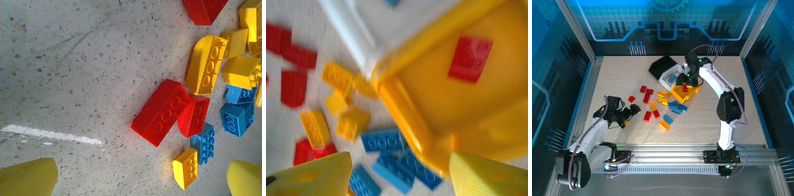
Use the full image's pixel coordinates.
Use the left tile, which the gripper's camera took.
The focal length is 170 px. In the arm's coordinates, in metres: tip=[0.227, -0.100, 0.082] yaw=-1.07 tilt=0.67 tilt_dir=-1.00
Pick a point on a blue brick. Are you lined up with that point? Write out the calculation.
Blue brick: at (205, 143)
Spot straight below the gripper: (88, 117)
Error right in the image ≈ 0.160 m
Error up in the image ≈ -0.089 m
Image right, in the arm's axes = (cos(yaw), sin(yaw)) = (cos(-1.07), sin(-1.07)) = (0.480, -0.877)
Image up, in the arm's axes = (-sin(yaw), cos(yaw)) = (0.877, 0.480)
Move = error right × image right + error up × image up = 0.160 × (0.480, -0.877) + (-0.089) × (0.877, 0.480) = (-0.001, -0.183) m
Target = tip + move = (0.227, -0.100) + (-0.001, -0.183) = (0.226, -0.283) m
Length of the move = √((-0.001)² + (-0.183)²) = 0.183 m
Lined up (within 0.02 m)? 0.183 ≥ 0.02, so no
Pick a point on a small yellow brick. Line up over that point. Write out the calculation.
Small yellow brick: at (186, 167)
Spot straight below the gripper: (88, 117)
Error right in the image ≈ 0.119 m
Error up in the image ≈ -0.110 m
Image right, in the arm's axes = (cos(yaw), sin(yaw)) = (cos(-1.07), sin(-1.07)) = (0.480, -0.877)
Image up, in the arm's axes = (-sin(yaw), cos(yaw)) = (0.877, 0.480)
Move = error right × image right + error up × image up = 0.119 × (0.480, -0.877) + (-0.110) × (0.877, 0.480) = (-0.039, -0.157) m
Target = tip + move = (0.227, -0.100) + (-0.039, -0.157) = (0.188, -0.257) m
Length of the move = √((-0.039)² + (-0.157)²) = 0.162 m
Lined up to begin with (within 0.02 m)? 0.162 ≥ 0.02, so no
